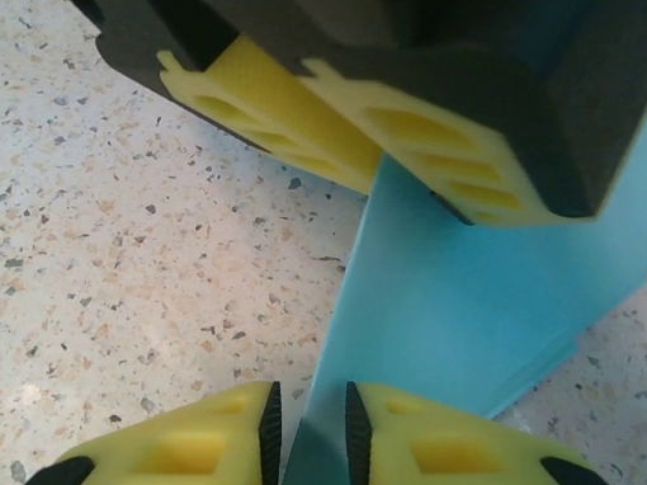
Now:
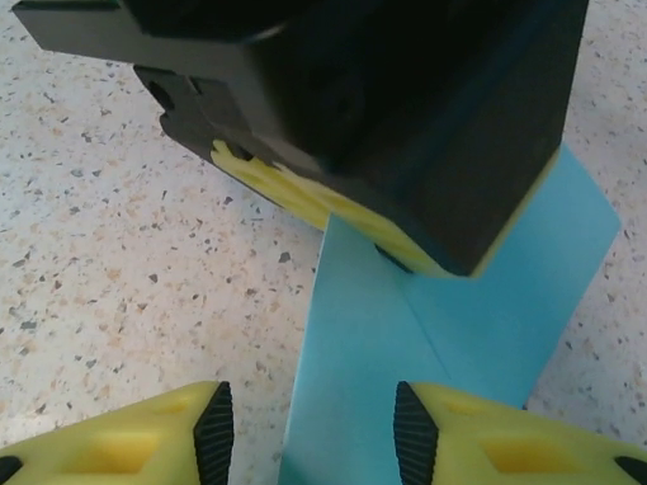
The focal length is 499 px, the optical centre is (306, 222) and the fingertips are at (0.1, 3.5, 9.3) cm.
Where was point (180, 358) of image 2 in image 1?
[185, 293]
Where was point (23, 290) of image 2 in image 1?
[6, 225]
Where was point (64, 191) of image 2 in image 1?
[46, 120]
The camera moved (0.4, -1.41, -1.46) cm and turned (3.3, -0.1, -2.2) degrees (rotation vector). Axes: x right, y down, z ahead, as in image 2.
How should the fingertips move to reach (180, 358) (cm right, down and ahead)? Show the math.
Same point in image 1: (185, 293)
Lens distortion: small
With the camera's turn undone = (185, 293) rotated by (-3.3, 0.1, 2.2) degrees = (182, 318)
Shift in y = 318 - 358 = -40 px
Pixels from centre = 318 - 222 = 96 px
Depth = (focal length · move down - pixels from centre · move ahead) / shift = (499 · (-1.41) - 96 · (-1.46)) / (-40) = (-703.59 - (-140.16)) / (-40) = -563.43 / (-40) = 14.1 cm
Right of the camera = (x - centre x) · depth / focal length = (180 - 306) · 14.1 / 499 = -3.6 cm
Down from the camera = (y - centre y) · depth / focal length = (358 - 222) · 14.1 / 499 = 3.8 cm
Offset = (right, down, depth) - fingertips = (-3.6, 3.8, 14.1) - (0.1, 3.5, 9.3) = (-3.7, 0.3, 4.8) cm
Is that point where the fingertips would close? no
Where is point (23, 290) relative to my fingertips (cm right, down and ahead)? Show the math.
Same point in image 1: (6, 225)
Lens distortion: small
With the camera's turn undone = (6, 225) rotated by (-3.3, 0.1, 2.2) degrees = (6, 242)
Shift in y = 242 - 290 = -48 px
Pixels from centre = 242 - 222 = 20 px
Depth = (focal length · move down - pixels from centre · move ahead) / shift = (499 · (-1.41) - 20 · (-1.46)) / (-48) = (-703.59 - (-29.2)) / (-48) = -674.39 / (-48) = 14.0 cm
Right of the camera = (x - centre x) · depth / focal length = (23 - 306) · 14.0 / 499 = -7.9 cm
Down from the camera = (y - centre y) · depth / focal length = (290 - 222) · 14.0 / 499 = 1.9 cm
Offset = (right, down, depth) - fingertips = (-7.9, 1.9, 14.0) - (0.1, 3.5, 9.3) = (-8.0, -1.6, 4.7) cm
Is that point where the fingertips would close? no
